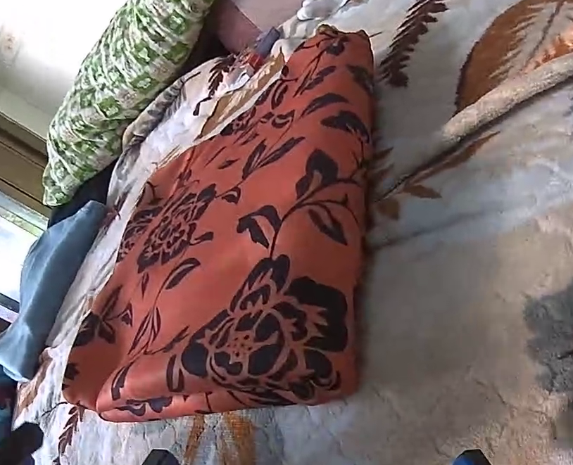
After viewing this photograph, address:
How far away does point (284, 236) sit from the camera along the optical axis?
19.3 centimetres

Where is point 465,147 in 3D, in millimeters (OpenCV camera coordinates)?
(96, -51, 221)

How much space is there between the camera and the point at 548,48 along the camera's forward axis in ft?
0.748

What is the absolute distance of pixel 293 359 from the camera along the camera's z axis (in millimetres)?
158

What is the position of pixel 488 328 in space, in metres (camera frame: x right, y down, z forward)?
(0.078, 0.034, 0.151)

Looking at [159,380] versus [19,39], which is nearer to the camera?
[159,380]

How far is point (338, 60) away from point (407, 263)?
0.542ft

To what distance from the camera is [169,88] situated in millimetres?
726

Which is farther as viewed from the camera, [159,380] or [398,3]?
[398,3]

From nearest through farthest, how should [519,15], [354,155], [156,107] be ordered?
[354,155]
[519,15]
[156,107]

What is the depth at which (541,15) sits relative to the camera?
0.251 m

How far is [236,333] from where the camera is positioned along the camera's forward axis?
17.5cm

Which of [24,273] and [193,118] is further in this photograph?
[24,273]

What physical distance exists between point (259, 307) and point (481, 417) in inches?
3.87

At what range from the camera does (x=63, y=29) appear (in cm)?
105.6

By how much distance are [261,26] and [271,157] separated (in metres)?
0.510

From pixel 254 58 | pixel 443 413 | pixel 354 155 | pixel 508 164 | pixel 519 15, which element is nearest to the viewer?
pixel 443 413

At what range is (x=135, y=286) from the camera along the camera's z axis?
301 mm

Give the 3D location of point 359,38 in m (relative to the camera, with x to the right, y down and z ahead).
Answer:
(0.053, -0.156, 0.312)

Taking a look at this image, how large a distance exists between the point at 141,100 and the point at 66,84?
72.6 centimetres

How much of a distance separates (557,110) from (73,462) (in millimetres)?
466

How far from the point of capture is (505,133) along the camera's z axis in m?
0.206

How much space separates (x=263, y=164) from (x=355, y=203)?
0.240ft
